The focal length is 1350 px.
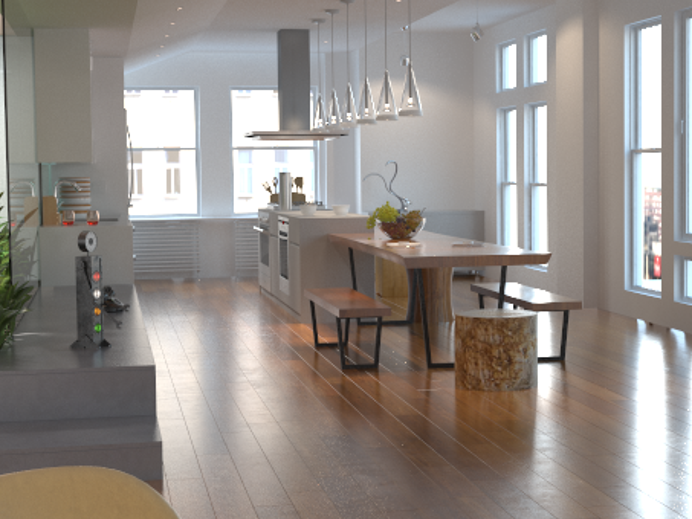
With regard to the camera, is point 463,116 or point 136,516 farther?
point 463,116

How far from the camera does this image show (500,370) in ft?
24.0

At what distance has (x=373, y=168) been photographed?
49.5ft

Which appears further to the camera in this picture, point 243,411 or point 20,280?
point 20,280

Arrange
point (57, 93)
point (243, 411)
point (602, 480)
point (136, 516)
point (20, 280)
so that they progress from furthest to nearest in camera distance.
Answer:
point (57, 93)
point (20, 280)
point (243, 411)
point (602, 480)
point (136, 516)

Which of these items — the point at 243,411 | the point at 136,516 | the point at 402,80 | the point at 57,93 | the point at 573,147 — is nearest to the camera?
the point at 136,516

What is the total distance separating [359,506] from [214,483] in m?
0.69

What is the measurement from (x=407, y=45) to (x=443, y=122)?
0.96 metres

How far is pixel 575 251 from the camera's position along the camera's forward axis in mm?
11668

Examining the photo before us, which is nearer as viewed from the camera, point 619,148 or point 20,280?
point 20,280

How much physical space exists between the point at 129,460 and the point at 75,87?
17.2 feet

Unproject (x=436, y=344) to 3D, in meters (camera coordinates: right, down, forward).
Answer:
(0.62, 0.58, 9.31)

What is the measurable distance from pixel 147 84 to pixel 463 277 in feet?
13.5

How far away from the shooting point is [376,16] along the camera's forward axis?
38.3 ft

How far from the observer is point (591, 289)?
11502 millimetres

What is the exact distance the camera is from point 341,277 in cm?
1069

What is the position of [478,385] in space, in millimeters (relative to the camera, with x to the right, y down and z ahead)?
(724, 685, 7351)

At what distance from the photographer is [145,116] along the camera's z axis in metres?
15.3

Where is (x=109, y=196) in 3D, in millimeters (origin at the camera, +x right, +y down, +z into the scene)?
(-2183, -586, 12580)

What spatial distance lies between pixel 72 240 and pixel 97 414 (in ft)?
14.3

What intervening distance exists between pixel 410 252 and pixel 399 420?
6.04ft

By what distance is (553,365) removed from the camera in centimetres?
823

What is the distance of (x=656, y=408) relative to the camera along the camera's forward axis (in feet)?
22.1
